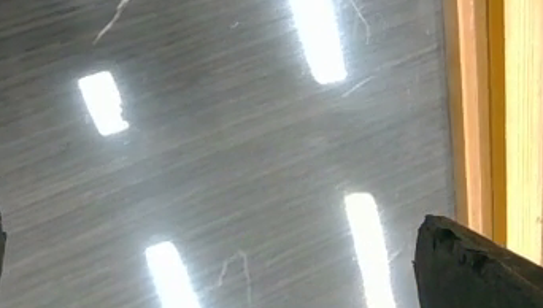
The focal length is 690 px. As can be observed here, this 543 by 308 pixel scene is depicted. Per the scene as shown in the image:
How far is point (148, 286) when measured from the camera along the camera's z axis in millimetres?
205

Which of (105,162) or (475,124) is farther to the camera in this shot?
(475,124)

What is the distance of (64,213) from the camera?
0.182 m

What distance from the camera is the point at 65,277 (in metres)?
0.192

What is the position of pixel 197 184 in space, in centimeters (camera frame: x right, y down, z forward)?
(-2.1, 0.9, 19.6)

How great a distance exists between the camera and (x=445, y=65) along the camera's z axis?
0.703 feet

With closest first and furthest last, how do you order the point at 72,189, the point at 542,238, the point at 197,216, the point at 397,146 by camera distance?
the point at 72,189 < the point at 197,216 < the point at 397,146 < the point at 542,238

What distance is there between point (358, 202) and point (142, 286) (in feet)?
0.243

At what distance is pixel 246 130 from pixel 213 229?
33 mm

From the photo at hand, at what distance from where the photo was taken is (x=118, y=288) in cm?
20.1

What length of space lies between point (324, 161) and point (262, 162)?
0.069ft

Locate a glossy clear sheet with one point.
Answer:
[188, 156]

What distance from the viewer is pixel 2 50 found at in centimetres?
15.5

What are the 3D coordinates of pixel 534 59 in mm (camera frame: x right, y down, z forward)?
(76, -28, 205)

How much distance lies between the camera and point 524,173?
0.229m

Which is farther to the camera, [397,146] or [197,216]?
[397,146]

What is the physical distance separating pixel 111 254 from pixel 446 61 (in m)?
0.116

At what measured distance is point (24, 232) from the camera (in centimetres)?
17.9
